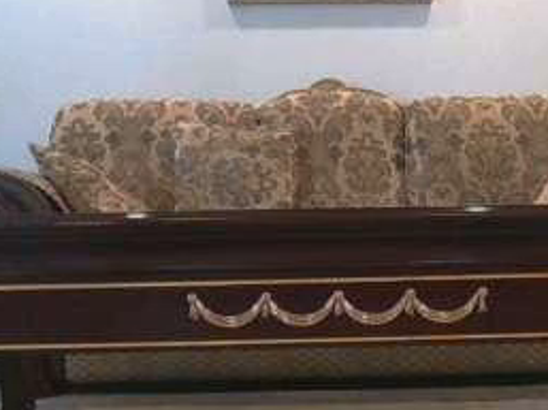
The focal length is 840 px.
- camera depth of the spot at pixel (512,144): 2.99 meters
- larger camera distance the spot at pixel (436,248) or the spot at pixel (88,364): the spot at pixel (88,364)
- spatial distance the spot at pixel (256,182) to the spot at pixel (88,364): 0.86 meters
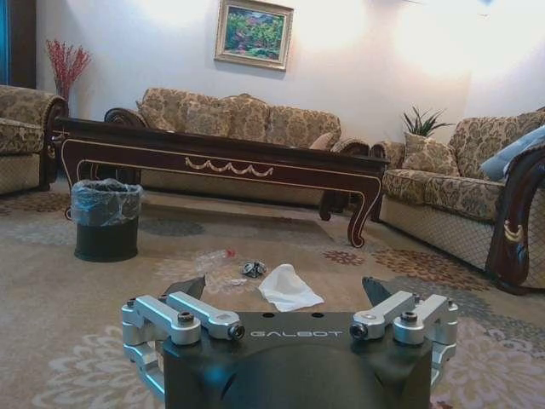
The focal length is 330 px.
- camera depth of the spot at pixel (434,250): 2.06 meters
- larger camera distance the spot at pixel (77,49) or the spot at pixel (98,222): the spot at pixel (77,49)
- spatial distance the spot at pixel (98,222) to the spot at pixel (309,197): 2.03 meters
